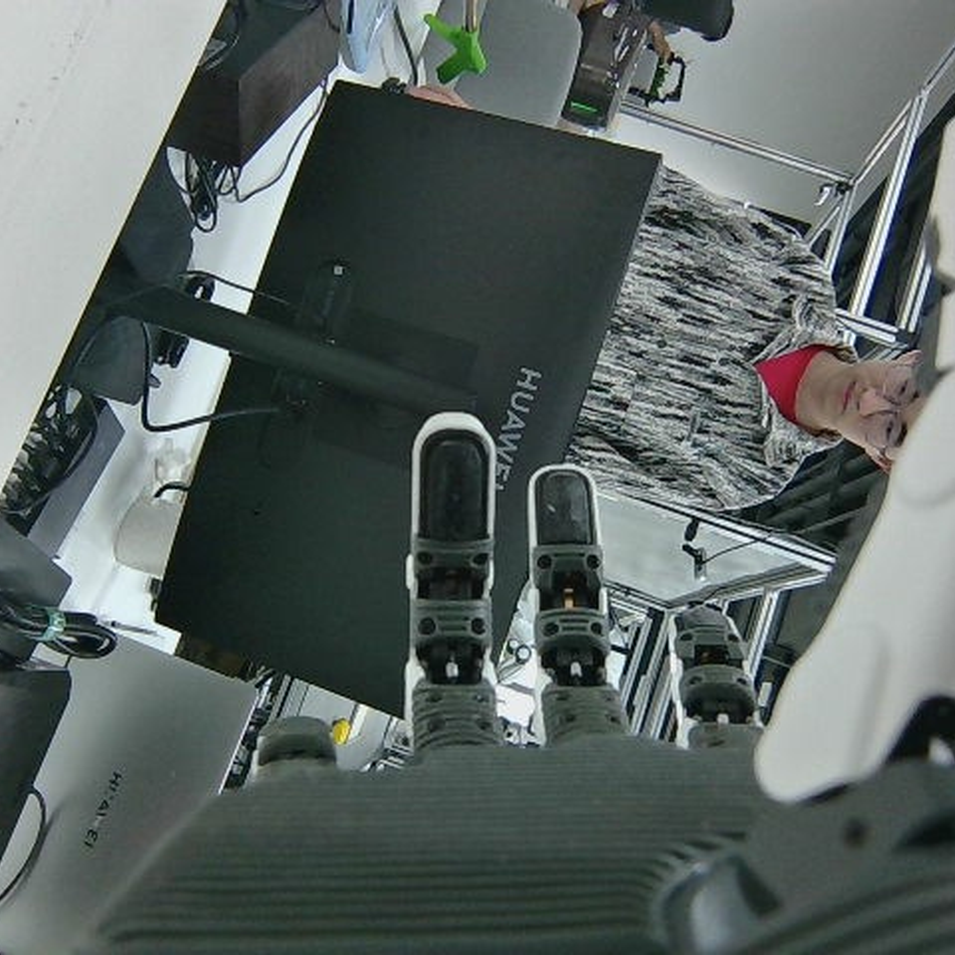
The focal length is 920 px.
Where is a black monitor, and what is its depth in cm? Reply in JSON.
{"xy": [456, 243], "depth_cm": 80.1}
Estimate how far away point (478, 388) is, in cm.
78.1
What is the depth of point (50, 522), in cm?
77.7
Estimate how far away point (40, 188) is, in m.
0.531
